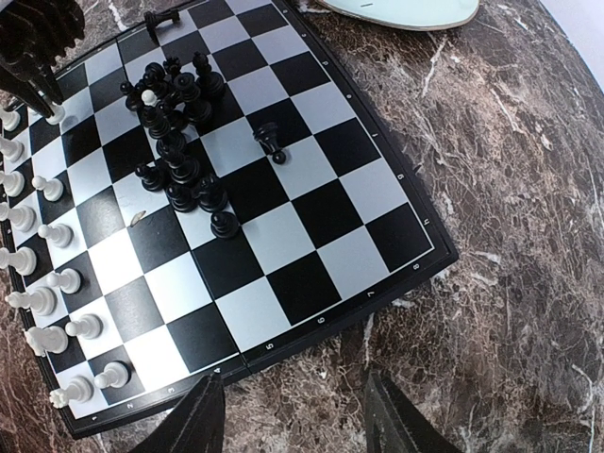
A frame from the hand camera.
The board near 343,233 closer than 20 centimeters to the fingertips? Yes
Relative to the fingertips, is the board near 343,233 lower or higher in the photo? Higher
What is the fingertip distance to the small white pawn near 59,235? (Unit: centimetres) Approx. 17.2 centimeters
